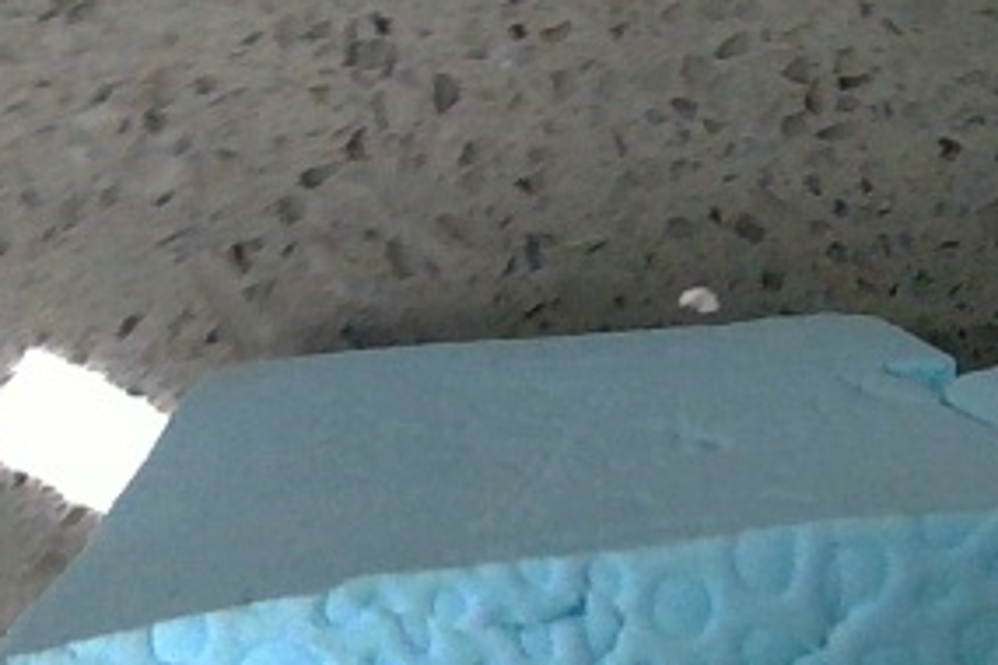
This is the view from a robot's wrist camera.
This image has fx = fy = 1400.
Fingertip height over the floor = 33 mm.
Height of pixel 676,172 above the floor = 0 mm.
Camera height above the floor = 131 mm.
